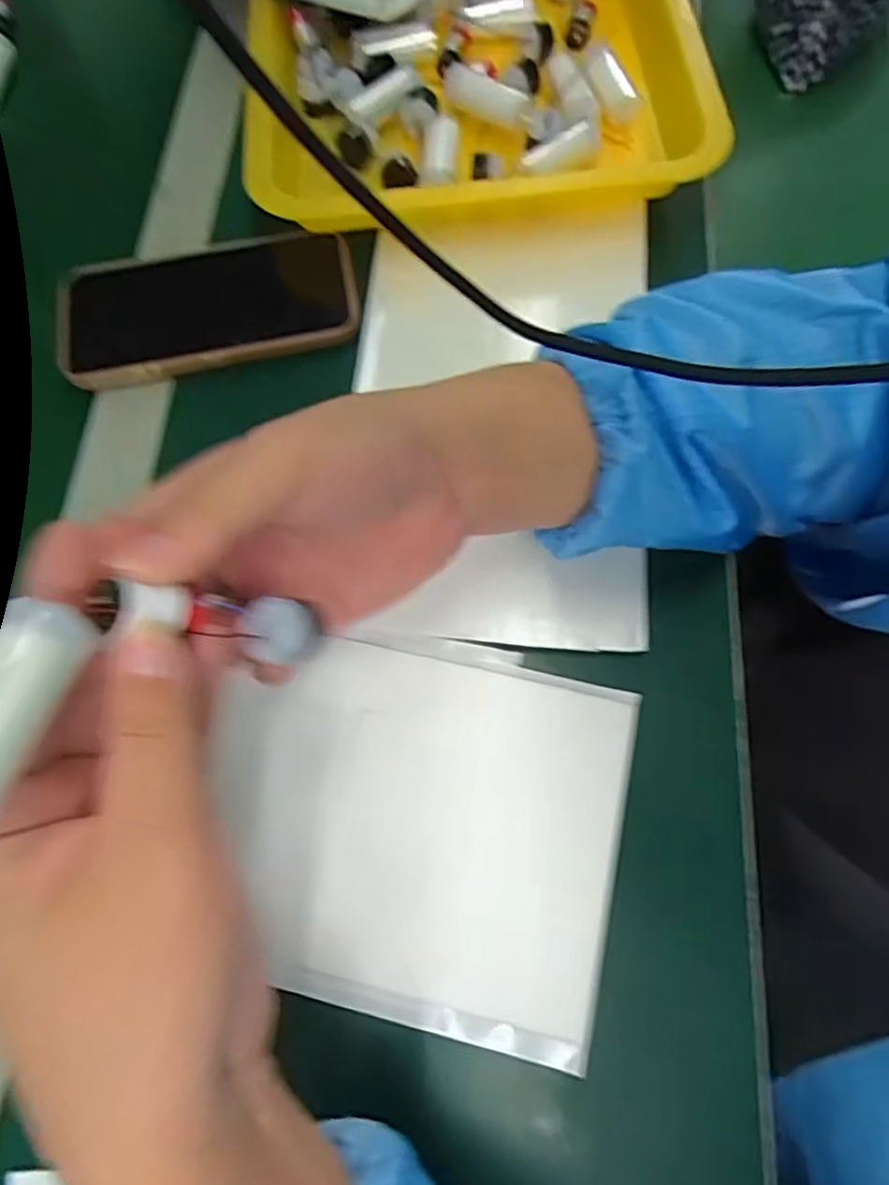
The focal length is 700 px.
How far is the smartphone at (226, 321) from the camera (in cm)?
39.4
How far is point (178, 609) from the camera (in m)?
0.201
